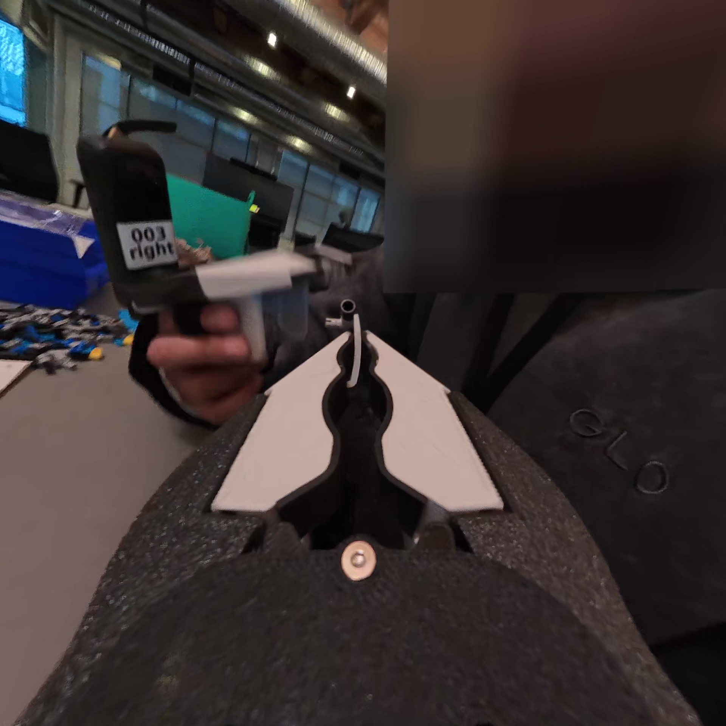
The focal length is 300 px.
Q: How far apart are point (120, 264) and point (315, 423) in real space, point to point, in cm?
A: Around 21.9 cm, point to point.
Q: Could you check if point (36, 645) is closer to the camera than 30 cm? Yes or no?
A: yes
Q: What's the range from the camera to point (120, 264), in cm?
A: Maybe 21.2 cm.
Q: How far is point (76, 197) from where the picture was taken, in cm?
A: Depth: 304.9 cm.
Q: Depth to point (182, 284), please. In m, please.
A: 0.160 m or so.
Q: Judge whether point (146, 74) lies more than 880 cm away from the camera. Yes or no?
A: no
